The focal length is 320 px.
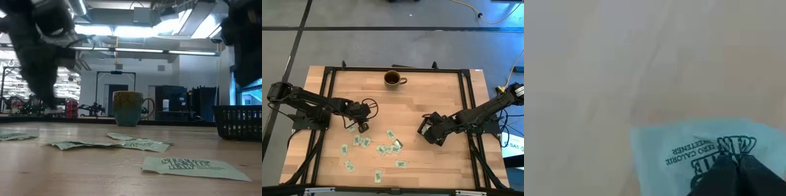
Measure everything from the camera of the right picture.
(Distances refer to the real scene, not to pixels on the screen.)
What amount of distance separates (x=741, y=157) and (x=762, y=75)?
0.055 meters

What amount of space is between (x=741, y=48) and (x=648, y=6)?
0.151 ft

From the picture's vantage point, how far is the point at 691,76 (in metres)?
0.142

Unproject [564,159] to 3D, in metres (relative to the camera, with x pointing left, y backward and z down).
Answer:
(0.037, -0.138, 0.026)

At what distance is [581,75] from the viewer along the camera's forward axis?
0.467ft

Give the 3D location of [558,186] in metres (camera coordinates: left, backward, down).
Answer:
(0.040, -0.137, 0.037)

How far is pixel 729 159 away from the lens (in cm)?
10.1

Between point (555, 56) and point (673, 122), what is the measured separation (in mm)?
58

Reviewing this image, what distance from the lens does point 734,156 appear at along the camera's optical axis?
0.343ft

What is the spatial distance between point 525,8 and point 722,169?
11.0cm

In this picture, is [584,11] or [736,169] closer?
[736,169]

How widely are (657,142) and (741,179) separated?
0.047m

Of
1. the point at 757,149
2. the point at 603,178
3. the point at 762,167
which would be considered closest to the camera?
the point at 762,167

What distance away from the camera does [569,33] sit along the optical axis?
0.473ft

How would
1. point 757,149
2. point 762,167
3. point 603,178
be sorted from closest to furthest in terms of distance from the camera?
1. point 762,167
2. point 757,149
3. point 603,178

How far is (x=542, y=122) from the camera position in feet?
0.459

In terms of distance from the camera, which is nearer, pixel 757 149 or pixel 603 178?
pixel 757 149

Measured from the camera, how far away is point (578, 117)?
0.140m

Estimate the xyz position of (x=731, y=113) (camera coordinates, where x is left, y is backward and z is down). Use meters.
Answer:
(-0.035, -0.141, 0.007)

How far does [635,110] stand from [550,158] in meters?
0.040

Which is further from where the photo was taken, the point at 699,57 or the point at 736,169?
the point at 699,57

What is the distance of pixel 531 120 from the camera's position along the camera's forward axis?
5.52 inches

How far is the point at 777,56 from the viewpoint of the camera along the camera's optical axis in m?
0.143
